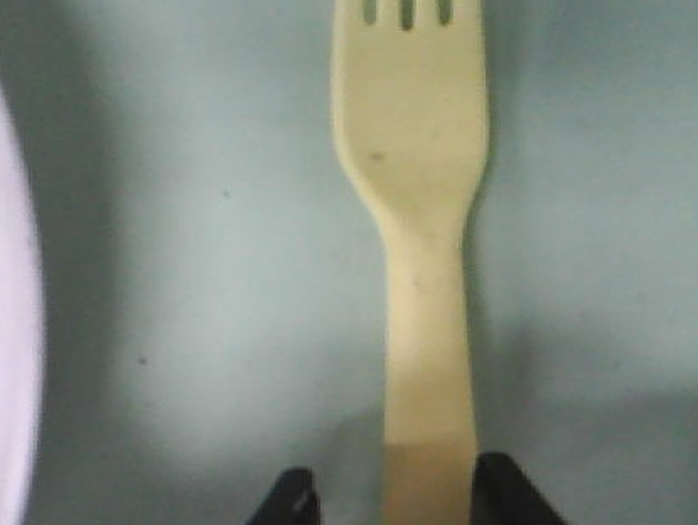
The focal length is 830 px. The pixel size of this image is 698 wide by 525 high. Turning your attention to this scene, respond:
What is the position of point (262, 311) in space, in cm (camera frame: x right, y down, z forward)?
(-1.4, 0.8, 13.6)

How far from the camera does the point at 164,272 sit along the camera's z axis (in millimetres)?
136

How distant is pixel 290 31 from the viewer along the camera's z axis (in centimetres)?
13.9

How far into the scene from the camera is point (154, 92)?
0.453 ft

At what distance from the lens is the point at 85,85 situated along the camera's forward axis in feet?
0.454

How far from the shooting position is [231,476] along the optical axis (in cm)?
13.4

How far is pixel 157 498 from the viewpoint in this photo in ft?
0.437

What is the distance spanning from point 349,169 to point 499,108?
0.028 metres

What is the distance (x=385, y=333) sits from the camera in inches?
5.33

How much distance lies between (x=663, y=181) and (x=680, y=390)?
0.035m

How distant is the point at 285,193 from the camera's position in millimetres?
137

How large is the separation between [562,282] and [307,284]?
4.2cm

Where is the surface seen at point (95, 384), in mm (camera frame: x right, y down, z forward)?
(-41, 19, 135)

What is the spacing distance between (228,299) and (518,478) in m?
0.056

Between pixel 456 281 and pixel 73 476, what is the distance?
68 millimetres

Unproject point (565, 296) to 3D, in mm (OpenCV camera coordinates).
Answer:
(36, 6, 136)

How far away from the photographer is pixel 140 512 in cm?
13.3
